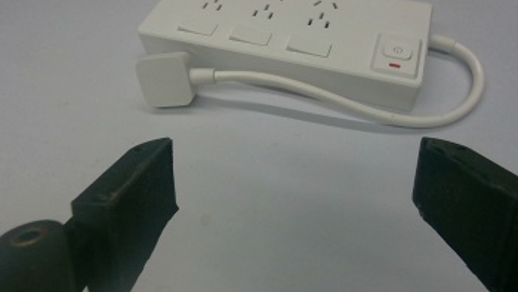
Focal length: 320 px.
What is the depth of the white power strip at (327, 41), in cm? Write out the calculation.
Real span: about 21.4 cm
Endpoints: (141, 39), (428, 43)
Span in pixels = sqrt((428 - 141)^2 + (43 - 39)^2) = 287 px
Depth = focal length * real span / span in pixels = 320 * 21.4 / 287 = 23.9 cm
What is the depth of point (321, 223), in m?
0.182
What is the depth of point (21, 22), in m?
0.315
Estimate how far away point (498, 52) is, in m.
0.241
